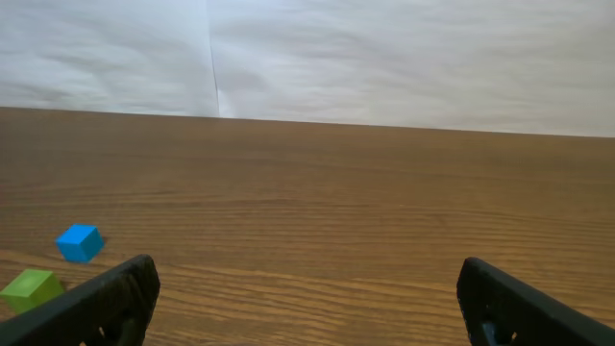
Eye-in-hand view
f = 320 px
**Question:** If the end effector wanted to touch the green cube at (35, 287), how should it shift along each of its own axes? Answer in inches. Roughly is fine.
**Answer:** 9 inches left, 5 inches down, 4 inches forward

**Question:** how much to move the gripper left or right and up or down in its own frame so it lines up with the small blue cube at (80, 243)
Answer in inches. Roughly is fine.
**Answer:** 9 inches left, 5 inches down

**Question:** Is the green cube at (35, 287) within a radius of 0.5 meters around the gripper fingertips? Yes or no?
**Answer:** Yes

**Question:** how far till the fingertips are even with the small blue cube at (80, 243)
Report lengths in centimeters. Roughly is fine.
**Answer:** 16 centimeters

